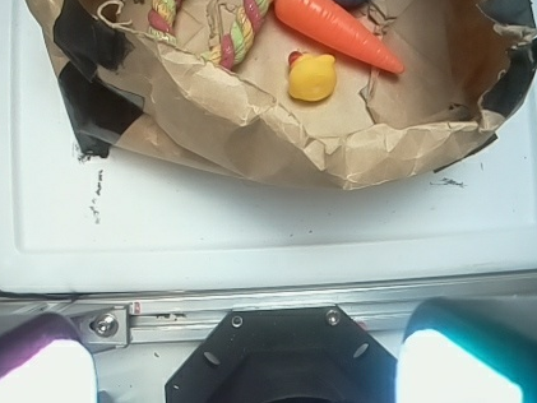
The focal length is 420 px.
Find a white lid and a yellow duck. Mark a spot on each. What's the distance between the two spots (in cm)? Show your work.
White lid: pixel (267, 228), depth ≈ 28.1 cm
Yellow duck: pixel (313, 77), depth ≈ 27.1 cm
Offset in the image plane ≈ 10.3 cm
Depth offset = 28.1 − 27.1 = 1.0 cm
Total distance = √(offset in the image plane² + depth offset²) = √(10.3² + 1.0²) = 10.3 cm
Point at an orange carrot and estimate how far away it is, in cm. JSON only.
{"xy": [337, 28], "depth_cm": 27.0}
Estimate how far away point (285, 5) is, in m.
0.271
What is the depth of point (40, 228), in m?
0.289
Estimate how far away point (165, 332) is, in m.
0.280
